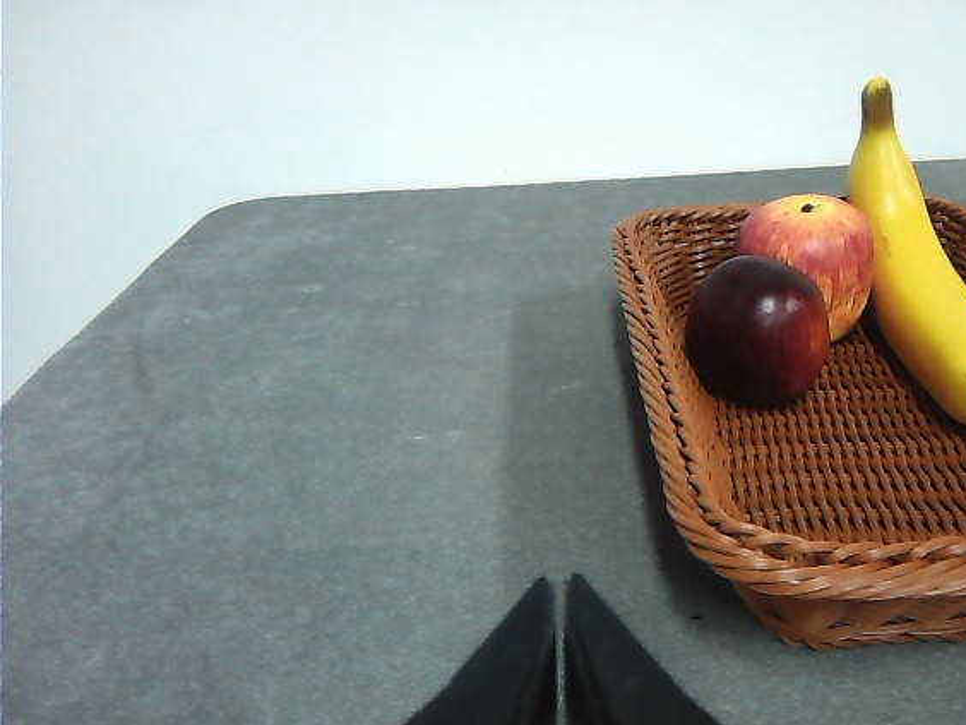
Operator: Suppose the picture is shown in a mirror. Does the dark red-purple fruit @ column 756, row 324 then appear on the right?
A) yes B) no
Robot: B
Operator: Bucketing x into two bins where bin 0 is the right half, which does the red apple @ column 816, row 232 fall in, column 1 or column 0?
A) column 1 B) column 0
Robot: B
